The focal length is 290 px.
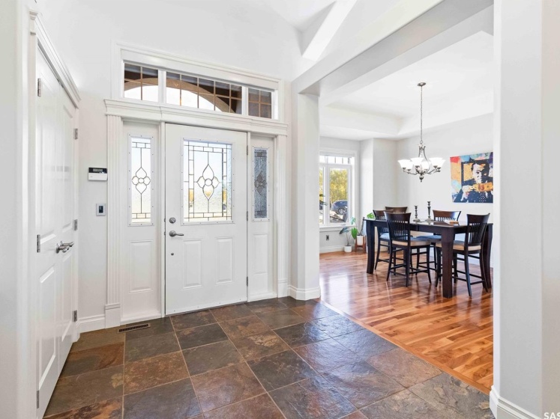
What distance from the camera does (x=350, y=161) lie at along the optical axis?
736 centimetres

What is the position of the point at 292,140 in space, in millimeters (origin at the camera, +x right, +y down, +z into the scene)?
(165, -881, 3681)

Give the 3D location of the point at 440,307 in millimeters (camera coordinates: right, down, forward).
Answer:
(1878, 1153, 3342)

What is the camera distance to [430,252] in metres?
6.44

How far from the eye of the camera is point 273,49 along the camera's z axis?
141 inches

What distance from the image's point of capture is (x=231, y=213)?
346 cm

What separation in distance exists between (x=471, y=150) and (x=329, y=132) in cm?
285

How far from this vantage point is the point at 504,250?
1.59 metres

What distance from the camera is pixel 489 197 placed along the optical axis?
5.38m

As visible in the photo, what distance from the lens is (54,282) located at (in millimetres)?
1959

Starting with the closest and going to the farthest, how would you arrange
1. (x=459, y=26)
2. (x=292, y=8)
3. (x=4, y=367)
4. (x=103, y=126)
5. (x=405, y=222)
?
(x=4, y=367), (x=459, y=26), (x=103, y=126), (x=292, y=8), (x=405, y=222)

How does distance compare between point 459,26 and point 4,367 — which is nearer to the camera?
point 4,367

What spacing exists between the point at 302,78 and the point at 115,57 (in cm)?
197

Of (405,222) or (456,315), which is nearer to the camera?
(456,315)

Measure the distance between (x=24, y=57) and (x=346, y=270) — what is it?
4.81m

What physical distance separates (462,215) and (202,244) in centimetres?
532

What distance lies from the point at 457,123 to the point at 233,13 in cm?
460

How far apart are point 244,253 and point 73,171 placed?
1.89 m

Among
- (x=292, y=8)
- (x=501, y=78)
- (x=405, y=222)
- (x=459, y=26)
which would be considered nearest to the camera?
(x=501, y=78)

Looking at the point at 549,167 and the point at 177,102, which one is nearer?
the point at 549,167

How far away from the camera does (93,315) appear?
280 cm

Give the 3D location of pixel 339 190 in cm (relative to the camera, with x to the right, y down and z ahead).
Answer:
(149, -48, 725)

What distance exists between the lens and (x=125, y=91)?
2.96m
